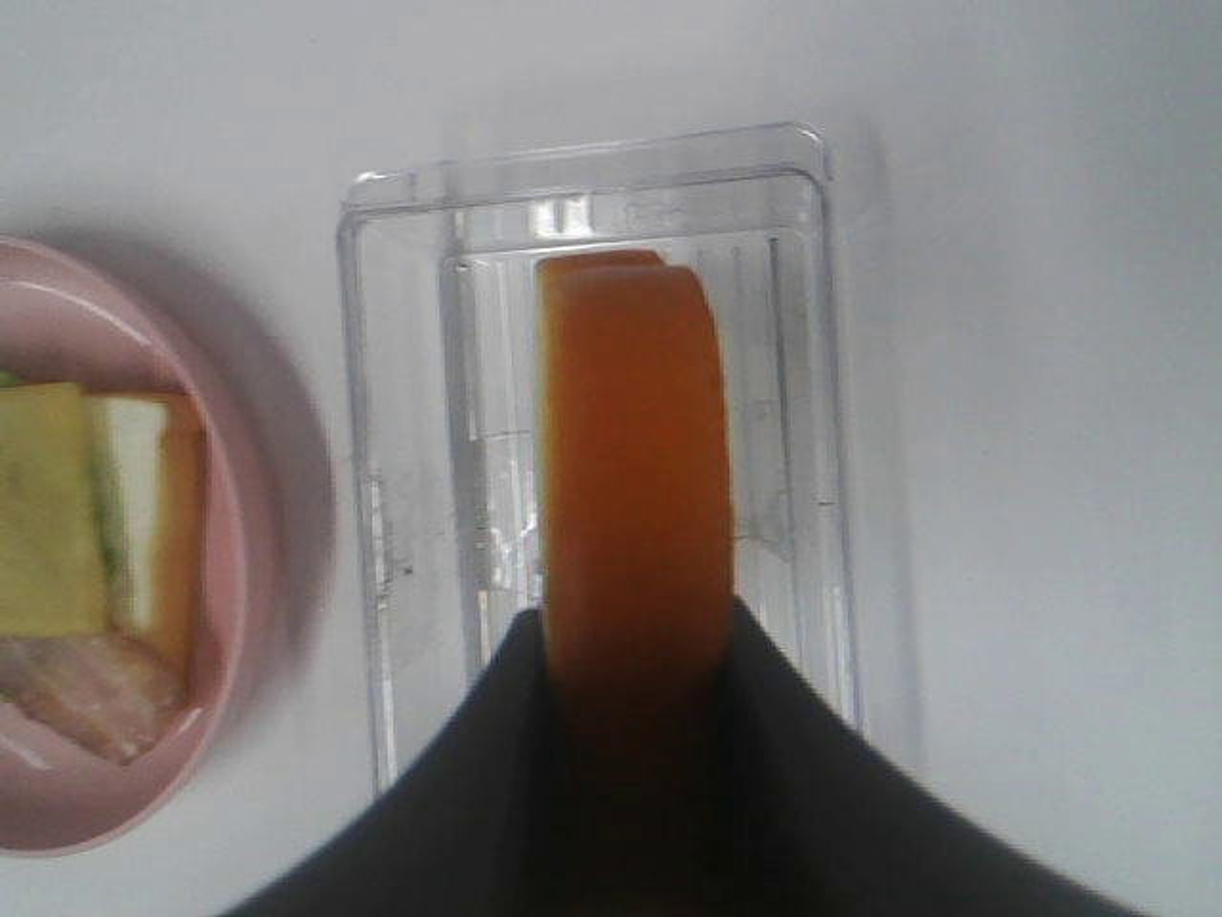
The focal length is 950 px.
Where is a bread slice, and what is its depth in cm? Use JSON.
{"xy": [149, 434], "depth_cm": 30.5}
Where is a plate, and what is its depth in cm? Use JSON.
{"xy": [73, 325], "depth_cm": 32.7}
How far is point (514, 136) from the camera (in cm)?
29.5
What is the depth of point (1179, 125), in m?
0.249
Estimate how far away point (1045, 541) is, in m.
0.264
